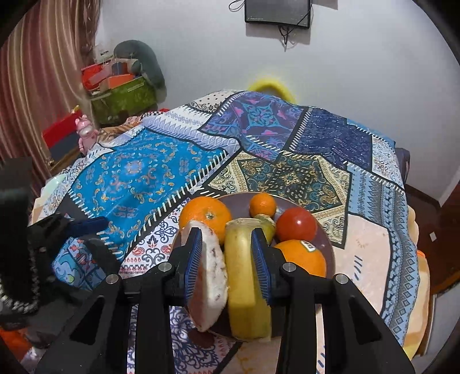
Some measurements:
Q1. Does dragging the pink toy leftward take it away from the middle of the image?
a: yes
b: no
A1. a

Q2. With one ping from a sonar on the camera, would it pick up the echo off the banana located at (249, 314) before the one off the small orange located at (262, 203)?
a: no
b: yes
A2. b

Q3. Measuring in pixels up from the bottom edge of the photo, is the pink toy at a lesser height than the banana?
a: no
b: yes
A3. a

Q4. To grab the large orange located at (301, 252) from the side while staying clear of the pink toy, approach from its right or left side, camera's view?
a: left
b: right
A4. b

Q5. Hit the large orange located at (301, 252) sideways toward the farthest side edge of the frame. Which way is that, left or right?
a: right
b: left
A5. b

